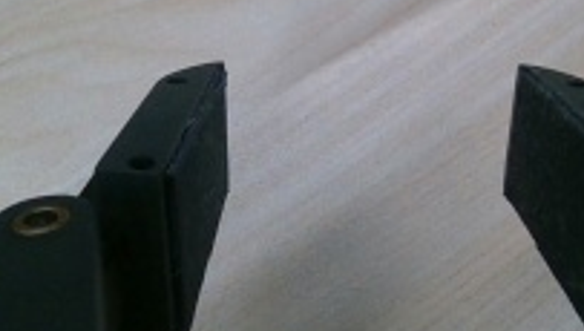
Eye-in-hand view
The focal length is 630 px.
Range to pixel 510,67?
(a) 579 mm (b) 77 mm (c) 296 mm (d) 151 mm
d
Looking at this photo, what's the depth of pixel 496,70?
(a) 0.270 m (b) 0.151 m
b
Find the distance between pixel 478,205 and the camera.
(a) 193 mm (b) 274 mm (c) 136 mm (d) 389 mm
c
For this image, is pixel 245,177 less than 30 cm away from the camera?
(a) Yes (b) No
a
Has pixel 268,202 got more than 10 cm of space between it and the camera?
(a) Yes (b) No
a
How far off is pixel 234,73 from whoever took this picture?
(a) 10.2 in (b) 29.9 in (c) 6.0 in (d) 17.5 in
c
